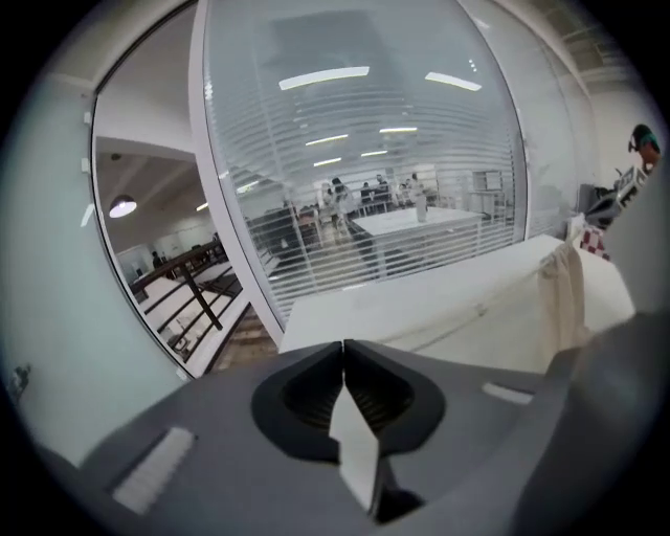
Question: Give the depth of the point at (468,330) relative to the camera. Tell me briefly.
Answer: Estimated at 0.233 metres.

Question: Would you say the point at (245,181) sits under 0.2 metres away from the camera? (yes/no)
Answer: No.

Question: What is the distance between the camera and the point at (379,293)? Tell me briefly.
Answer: 0.404 metres or so.

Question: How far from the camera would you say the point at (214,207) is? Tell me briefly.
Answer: The camera is 0.338 metres from the point at (214,207).

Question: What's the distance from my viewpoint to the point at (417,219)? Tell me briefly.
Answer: I'd say 0.425 metres.

